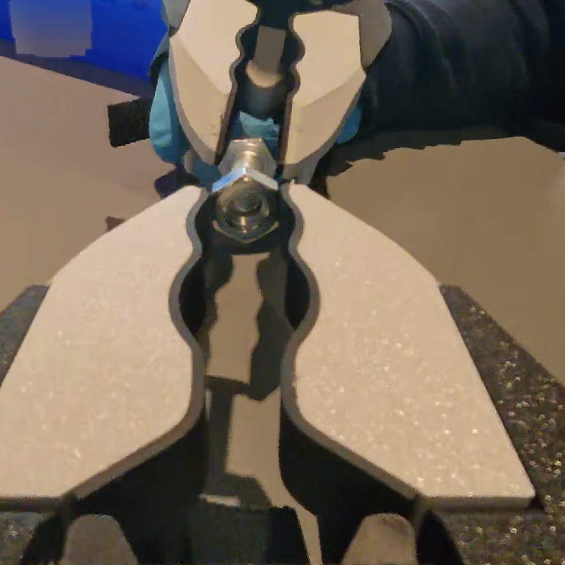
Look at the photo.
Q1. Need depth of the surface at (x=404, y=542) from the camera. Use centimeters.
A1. 6.1 cm

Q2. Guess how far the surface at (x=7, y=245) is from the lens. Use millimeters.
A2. 244 mm

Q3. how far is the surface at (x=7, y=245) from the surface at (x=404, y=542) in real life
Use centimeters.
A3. 23.5 cm

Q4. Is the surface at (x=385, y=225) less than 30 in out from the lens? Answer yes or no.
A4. yes

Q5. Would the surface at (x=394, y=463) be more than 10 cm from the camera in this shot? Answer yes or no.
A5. no

